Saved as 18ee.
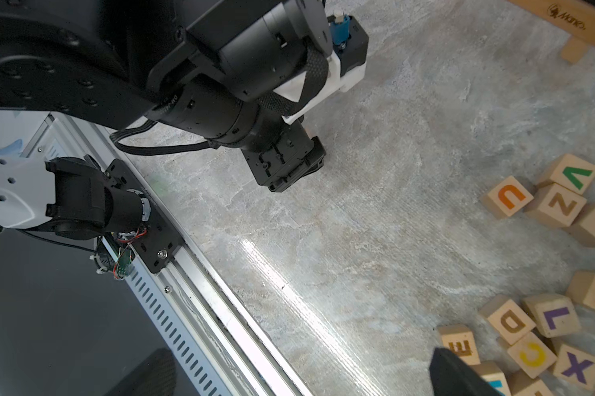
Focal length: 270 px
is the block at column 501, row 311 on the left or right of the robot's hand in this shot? right
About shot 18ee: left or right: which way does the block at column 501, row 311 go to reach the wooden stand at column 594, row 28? right
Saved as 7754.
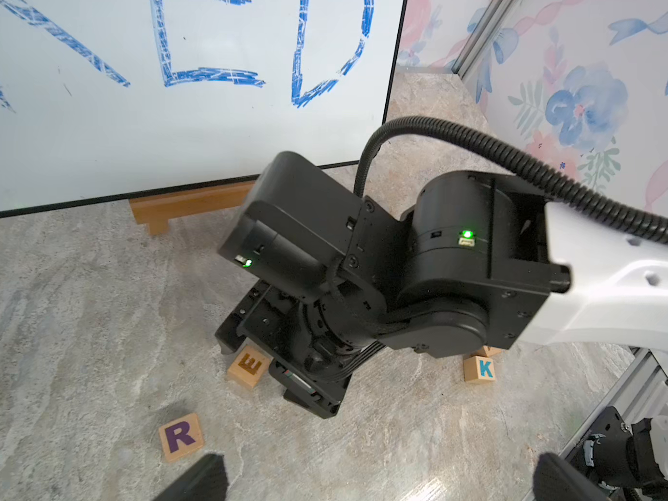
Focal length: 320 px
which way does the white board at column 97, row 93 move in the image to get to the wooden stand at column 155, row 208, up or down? down
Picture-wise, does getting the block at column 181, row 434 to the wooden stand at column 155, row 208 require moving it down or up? up
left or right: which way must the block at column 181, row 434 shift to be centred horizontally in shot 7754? right
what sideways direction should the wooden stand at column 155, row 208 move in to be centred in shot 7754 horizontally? right
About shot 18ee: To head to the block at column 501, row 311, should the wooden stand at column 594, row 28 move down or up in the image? down
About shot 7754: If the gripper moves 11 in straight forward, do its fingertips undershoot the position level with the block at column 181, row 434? No
